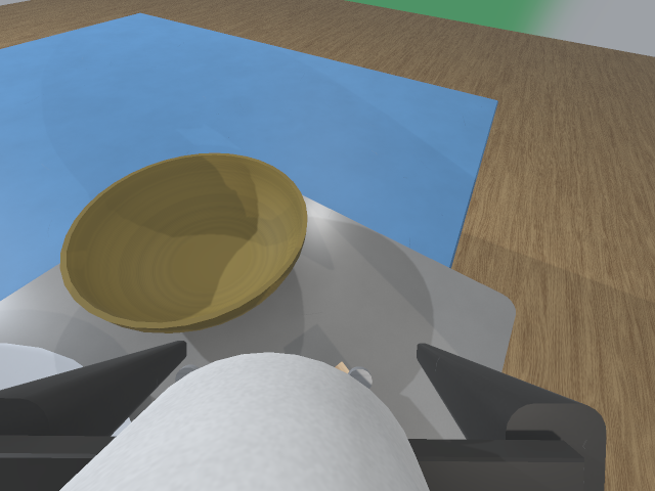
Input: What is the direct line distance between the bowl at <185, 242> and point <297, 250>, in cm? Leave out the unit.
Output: 10.9
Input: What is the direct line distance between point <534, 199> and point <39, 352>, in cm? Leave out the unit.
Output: 169.5
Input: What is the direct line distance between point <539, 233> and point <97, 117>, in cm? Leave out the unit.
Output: 149.4
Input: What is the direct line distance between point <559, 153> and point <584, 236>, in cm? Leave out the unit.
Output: 67.0
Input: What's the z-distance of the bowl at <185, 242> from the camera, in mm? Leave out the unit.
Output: 221
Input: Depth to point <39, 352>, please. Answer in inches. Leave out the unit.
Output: 5.9
